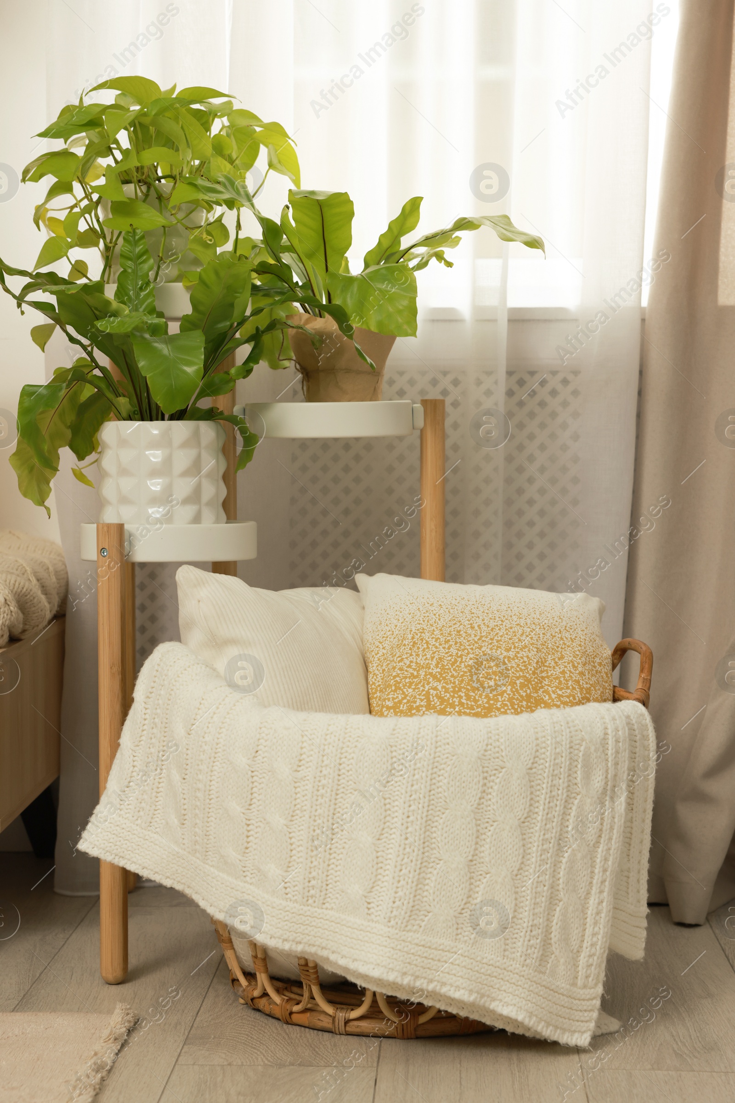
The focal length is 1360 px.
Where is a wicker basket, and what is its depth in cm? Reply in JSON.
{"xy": [362, 1001], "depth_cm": 155.8}
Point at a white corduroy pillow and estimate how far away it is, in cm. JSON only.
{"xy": [278, 641], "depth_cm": 162.0}
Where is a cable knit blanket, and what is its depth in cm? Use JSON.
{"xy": [397, 837], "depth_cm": 143.7}
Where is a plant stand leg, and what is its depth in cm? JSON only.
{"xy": [110, 736], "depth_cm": 167.9}
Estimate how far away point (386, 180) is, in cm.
192.9
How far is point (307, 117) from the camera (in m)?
1.91
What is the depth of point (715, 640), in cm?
191.9
